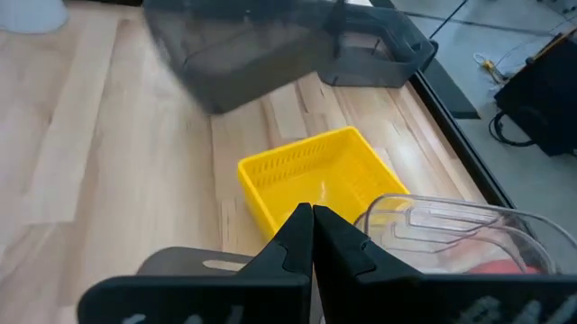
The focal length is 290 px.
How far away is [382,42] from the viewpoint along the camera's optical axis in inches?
25.64

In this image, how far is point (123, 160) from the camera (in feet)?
1.086

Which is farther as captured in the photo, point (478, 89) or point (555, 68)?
point (478, 89)

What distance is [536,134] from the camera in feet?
6.619

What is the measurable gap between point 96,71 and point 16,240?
24.3 cm

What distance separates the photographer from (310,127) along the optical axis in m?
0.437

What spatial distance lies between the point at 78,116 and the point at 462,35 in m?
3.546

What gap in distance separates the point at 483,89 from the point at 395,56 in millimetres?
2304

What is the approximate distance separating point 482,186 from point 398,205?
1.019 ft

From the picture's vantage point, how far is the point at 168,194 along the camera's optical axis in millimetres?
320

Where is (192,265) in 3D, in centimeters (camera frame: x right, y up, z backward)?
(-7.5, -8.1, -23.5)

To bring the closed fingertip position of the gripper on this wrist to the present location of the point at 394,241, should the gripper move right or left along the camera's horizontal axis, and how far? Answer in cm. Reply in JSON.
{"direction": "right", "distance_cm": 8.6}

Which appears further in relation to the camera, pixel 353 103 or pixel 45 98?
pixel 353 103

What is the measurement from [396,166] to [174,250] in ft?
1.084

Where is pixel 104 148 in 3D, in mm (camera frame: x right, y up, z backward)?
(-209, 18, -334)

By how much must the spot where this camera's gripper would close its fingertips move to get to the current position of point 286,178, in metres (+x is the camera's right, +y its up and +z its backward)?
(-0.011, 0.001, -0.249)

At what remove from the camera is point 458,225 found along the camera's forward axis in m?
0.236

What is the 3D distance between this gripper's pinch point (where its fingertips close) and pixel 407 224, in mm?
158

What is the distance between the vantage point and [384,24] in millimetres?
652

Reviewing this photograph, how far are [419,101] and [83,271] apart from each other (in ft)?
1.839

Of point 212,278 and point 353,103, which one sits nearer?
point 212,278

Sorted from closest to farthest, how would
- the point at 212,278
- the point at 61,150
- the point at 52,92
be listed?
the point at 212,278 < the point at 61,150 < the point at 52,92

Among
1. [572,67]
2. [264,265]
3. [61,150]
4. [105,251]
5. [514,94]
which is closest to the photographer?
[264,265]

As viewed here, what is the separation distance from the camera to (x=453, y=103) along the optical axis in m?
2.166

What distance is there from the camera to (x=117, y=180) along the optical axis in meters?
0.316

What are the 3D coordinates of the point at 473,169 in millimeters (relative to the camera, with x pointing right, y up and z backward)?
(291, -9, -452)

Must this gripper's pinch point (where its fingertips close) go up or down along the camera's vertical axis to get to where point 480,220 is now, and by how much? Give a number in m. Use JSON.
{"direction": "down", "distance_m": 0.026}
